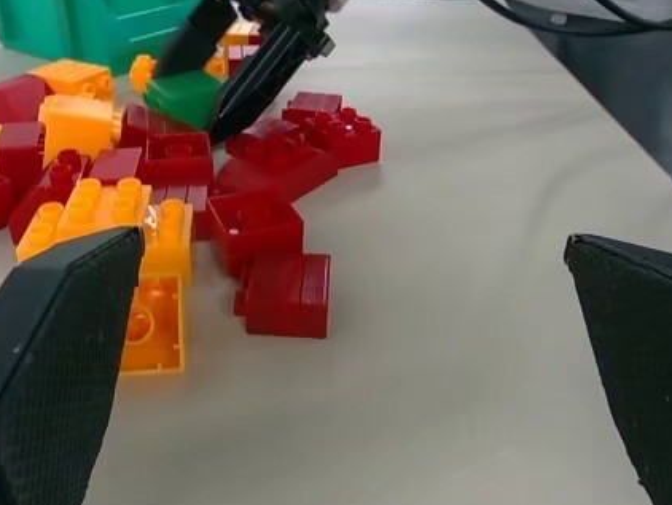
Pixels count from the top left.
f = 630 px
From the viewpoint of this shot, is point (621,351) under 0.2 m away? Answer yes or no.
yes
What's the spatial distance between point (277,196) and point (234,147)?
~0.079 m
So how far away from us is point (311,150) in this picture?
0.324 m, roughly.
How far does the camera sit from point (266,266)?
The camera is 0.240 m from point (266,266).
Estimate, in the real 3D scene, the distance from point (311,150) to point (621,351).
I'd say 0.251 m.
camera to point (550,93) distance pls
I'd say 0.475 m.
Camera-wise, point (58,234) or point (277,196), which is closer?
Point (58,234) is in front.
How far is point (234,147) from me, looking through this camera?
Depth: 0.327 m.
